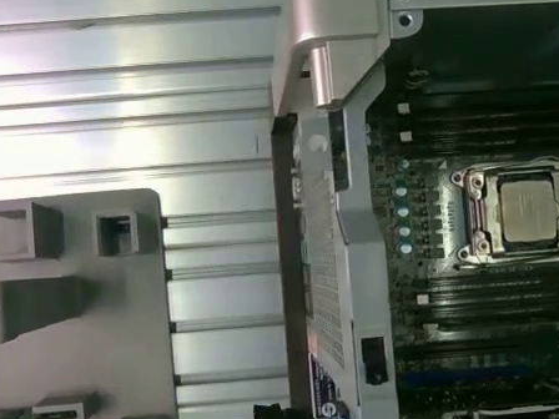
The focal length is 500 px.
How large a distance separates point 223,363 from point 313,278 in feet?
0.364

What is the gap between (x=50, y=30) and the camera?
0.379 m

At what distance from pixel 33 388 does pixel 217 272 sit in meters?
0.160

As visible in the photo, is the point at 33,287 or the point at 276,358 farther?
the point at 276,358

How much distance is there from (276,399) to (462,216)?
0.192 meters

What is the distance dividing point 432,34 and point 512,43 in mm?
62

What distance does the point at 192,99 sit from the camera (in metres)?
0.382

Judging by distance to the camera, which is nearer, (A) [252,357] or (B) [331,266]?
(B) [331,266]

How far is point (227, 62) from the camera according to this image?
0.387 meters

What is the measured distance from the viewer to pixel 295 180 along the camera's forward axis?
35.1cm

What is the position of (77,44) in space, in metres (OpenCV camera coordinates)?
(-0.155, -0.127, 0.379)

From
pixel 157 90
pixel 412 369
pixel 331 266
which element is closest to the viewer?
pixel 331 266

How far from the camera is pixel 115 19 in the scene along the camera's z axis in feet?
1.258

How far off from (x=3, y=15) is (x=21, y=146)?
104 millimetres

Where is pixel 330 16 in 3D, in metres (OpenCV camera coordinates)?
(0.021, -0.083, 0.219)

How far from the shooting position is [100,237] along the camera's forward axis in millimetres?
323

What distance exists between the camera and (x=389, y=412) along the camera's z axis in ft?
0.664

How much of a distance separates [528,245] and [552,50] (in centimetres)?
13.5

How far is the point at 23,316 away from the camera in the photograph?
0.242m

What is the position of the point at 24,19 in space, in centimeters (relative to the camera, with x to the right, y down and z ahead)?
(-19.7, -14.7, 37.8)

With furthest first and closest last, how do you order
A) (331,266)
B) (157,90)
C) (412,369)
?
(157,90), (412,369), (331,266)

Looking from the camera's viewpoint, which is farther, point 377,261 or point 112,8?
point 112,8

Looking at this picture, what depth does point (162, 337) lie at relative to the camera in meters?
0.356
